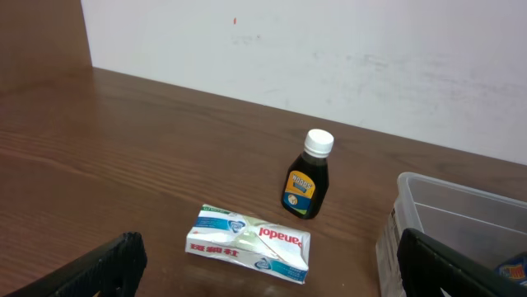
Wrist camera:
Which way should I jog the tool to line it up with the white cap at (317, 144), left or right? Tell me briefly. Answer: Right, judging by the image.
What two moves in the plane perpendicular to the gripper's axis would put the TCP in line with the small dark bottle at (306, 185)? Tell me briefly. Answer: Shift 4.8 centimeters to the right and 10.4 centimeters down.
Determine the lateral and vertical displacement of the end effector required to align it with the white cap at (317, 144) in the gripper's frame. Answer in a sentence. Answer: The gripper should go 5.6 centimeters to the right and 5.1 centimeters down.
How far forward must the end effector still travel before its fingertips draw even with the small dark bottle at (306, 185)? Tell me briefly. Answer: 19.3 centimeters more.
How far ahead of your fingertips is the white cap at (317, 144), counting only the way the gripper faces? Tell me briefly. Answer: About 19.2 centimeters, forward only.
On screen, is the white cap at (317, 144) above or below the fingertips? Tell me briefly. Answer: In the picture, the white cap at (317, 144) is above the fingertips.
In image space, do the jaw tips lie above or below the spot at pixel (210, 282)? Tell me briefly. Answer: The jaw tips appear above the spot at pixel (210, 282) in the photo.
